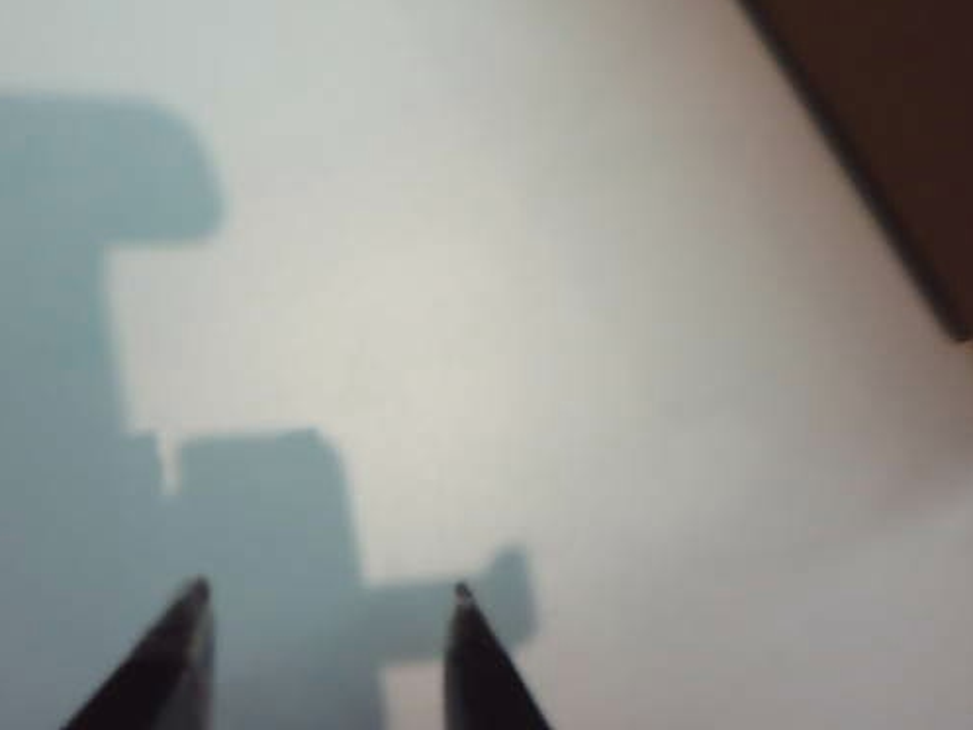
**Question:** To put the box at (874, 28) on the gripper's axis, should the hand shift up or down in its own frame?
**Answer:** up

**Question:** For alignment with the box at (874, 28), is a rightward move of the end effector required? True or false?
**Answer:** true

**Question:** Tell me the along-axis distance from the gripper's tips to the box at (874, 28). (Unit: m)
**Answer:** around 0.102 m

